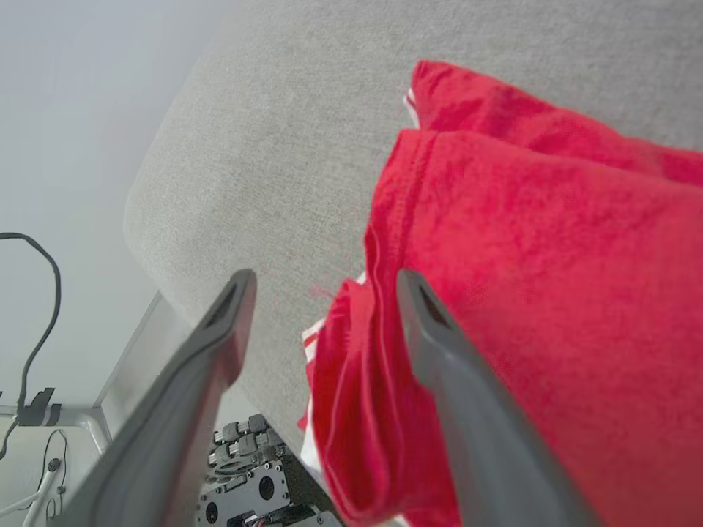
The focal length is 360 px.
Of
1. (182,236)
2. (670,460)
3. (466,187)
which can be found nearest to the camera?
(670,460)

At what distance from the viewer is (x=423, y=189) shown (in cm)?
15.4

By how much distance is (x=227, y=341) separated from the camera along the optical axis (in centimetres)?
8.2

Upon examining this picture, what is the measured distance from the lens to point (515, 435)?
0.212 ft

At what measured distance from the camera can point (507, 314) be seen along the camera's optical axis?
0.135 meters

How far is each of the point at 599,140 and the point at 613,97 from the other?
2.8 cm

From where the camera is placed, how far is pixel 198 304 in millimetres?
268

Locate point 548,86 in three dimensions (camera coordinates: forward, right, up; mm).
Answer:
(162, 86, 78)

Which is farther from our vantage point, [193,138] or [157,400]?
[193,138]

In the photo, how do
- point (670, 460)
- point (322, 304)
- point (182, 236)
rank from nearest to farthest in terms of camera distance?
point (670, 460), point (322, 304), point (182, 236)

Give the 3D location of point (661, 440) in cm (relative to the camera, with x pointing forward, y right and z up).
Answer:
(10.8, 9.0, -5.2)

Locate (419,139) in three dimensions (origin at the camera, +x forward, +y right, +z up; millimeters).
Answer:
(154, 29, 53)

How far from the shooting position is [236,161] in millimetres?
292

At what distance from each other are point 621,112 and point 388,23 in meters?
0.165

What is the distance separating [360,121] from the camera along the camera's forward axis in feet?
0.730

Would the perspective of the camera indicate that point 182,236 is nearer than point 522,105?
No

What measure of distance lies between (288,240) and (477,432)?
7.12 inches

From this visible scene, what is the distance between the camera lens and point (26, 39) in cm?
43.3

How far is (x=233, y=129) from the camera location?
1.032ft

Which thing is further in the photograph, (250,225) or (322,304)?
(250,225)

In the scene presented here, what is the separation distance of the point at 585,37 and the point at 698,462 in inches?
6.50

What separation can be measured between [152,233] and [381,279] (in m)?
0.301

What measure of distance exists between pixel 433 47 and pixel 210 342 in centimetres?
20.8
